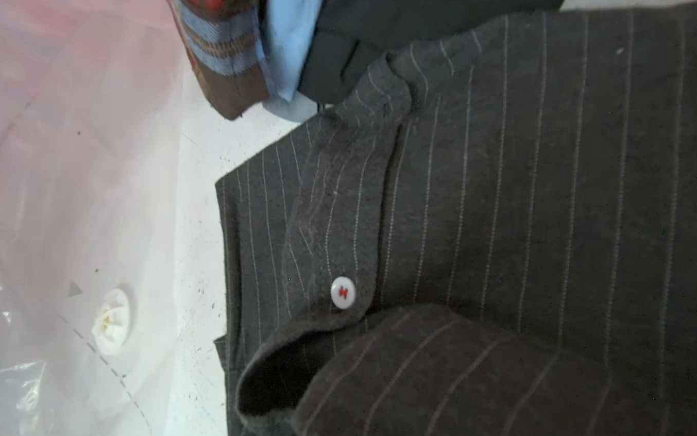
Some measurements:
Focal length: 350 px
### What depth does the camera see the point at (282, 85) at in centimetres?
~19.1 cm

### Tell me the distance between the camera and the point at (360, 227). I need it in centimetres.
~14.4 cm

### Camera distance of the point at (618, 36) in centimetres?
~13.1 cm

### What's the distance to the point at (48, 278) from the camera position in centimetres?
~38.4 cm

